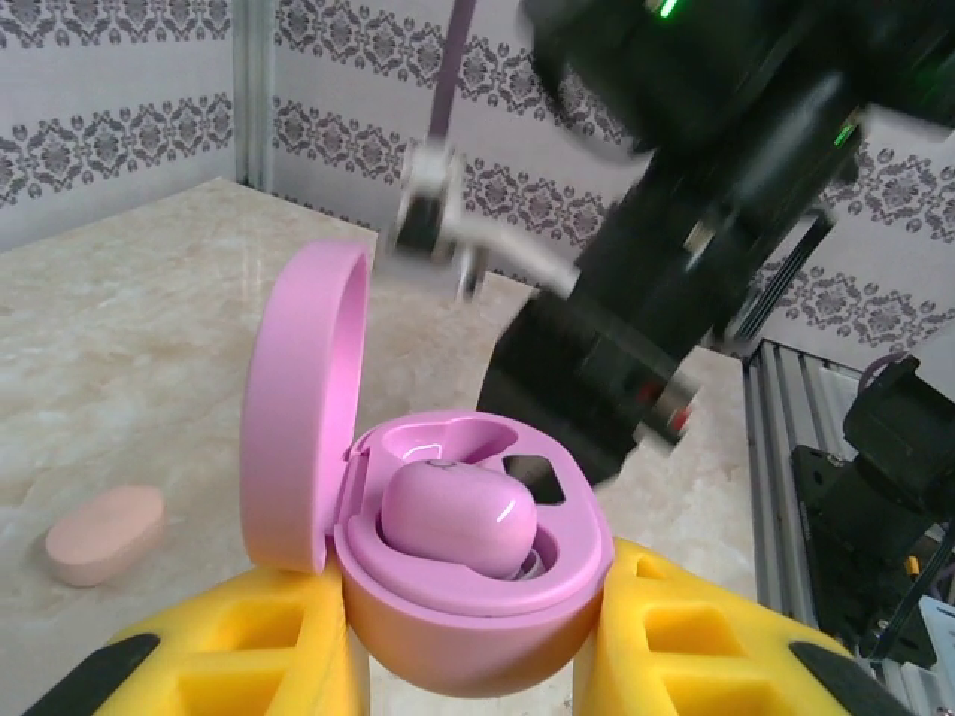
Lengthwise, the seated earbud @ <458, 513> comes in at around 2.1 centimetres.
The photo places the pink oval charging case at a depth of 6.7 centimetres.
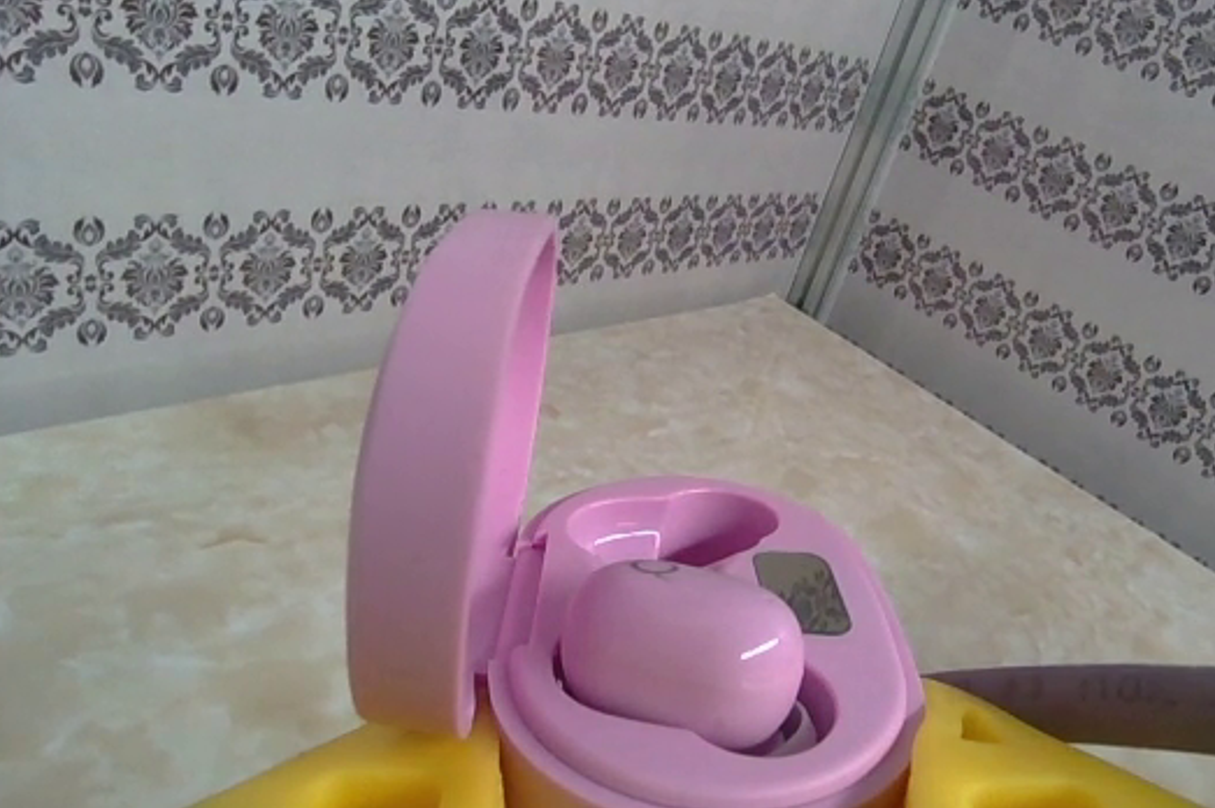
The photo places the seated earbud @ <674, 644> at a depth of 7.4 centimetres.
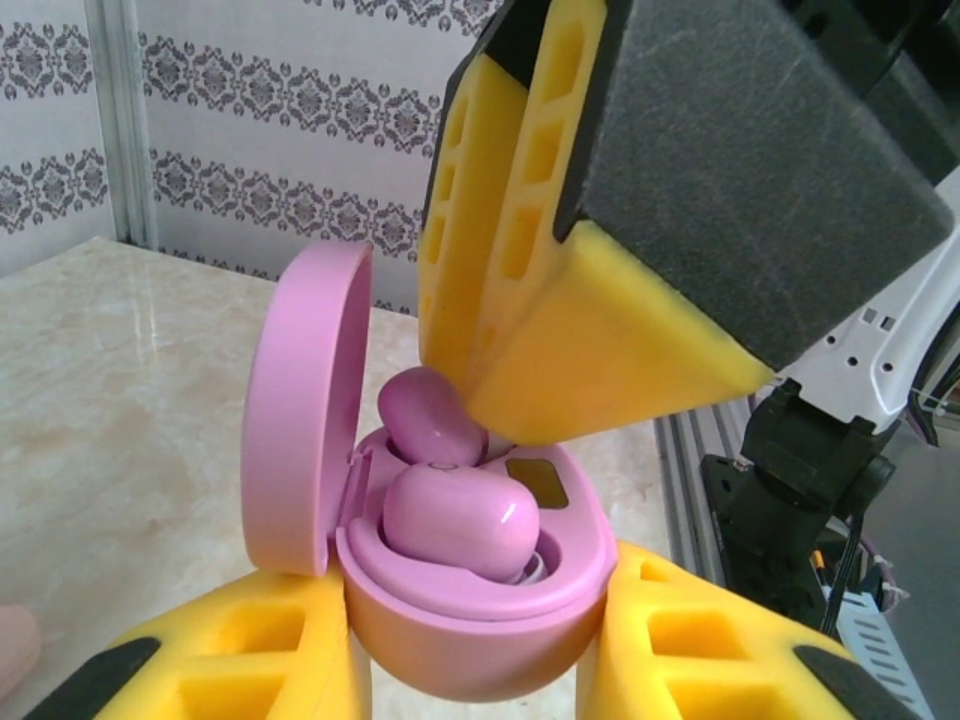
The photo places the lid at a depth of 6.0 centimetres.
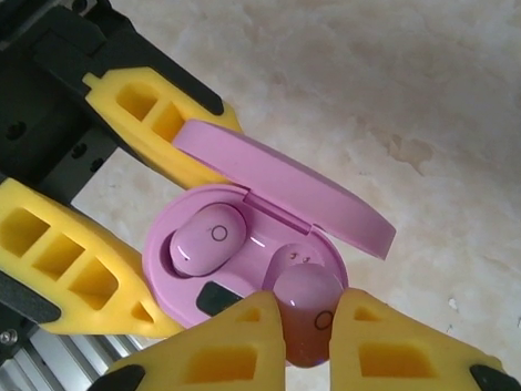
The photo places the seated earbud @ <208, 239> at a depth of 11.3 centimetres.
